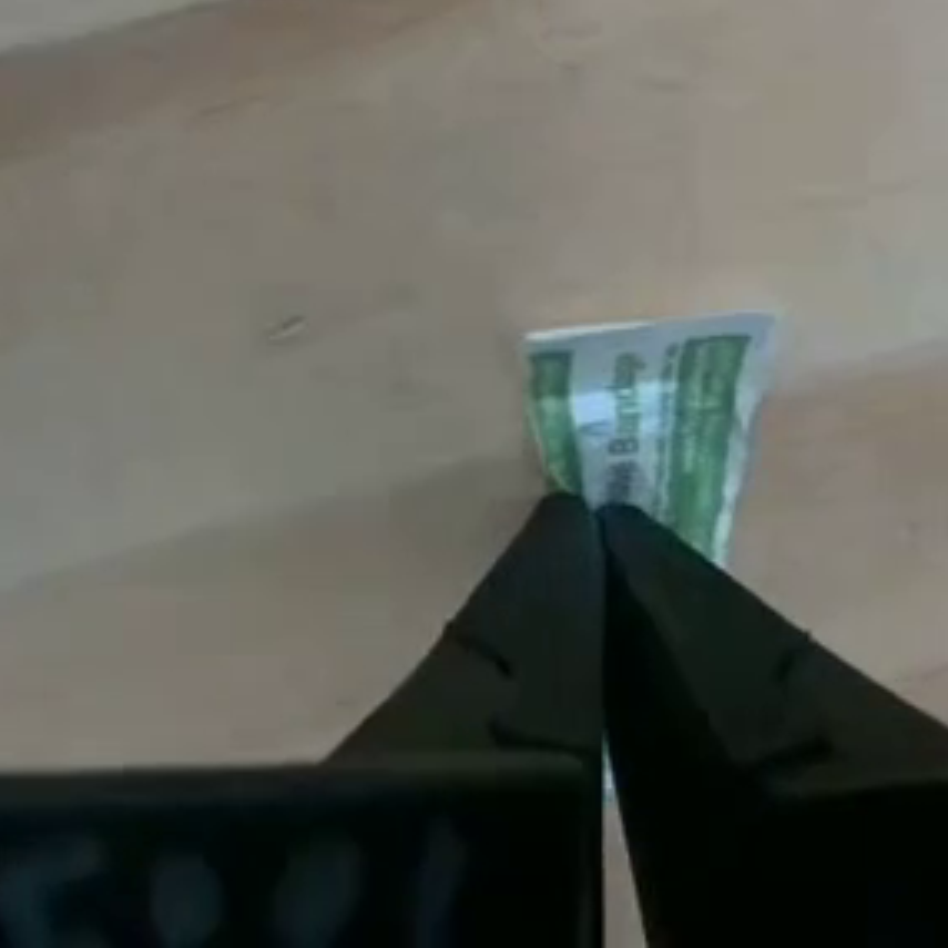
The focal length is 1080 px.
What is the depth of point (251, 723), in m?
0.113
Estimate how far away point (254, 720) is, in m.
0.113
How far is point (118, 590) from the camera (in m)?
0.107
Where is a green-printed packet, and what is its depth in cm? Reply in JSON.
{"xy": [646, 387], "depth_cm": 10.8}
